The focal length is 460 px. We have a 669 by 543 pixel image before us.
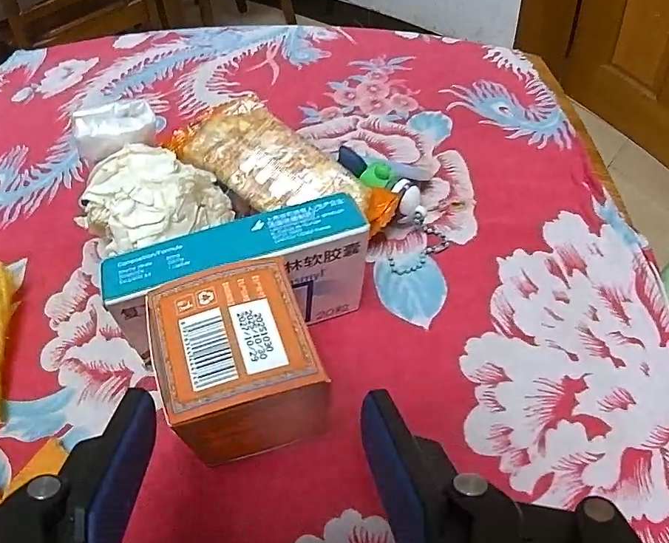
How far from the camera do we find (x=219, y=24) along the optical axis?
1.703m

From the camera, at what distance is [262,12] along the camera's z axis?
1.772 meters

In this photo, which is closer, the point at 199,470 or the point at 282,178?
the point at 199,470

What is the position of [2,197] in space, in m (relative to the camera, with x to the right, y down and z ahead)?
(-0.209, -0.050, 0.231)

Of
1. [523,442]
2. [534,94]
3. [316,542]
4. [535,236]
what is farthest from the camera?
[534,94]

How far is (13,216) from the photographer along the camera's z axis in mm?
219

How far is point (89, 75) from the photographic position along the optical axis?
330 mm

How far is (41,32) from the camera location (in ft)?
2.643

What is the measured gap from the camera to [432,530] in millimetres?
70

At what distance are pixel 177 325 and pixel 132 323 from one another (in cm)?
3.0

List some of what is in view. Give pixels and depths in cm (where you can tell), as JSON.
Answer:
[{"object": "snack packet", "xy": [267, 161], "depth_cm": 19.2}, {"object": "clear plastic bag", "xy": [111, 125]}, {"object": "orange box", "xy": [236, 338], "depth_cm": 11.8}]

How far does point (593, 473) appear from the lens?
0.466 feet

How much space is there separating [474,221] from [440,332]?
0.068m

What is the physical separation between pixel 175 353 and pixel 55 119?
0.276 m

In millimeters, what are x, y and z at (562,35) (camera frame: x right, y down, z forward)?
(750, -731, 1166)

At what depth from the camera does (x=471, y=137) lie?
267 millimetres

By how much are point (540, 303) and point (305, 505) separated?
131mm

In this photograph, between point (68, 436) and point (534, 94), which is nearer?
point (68, 436)
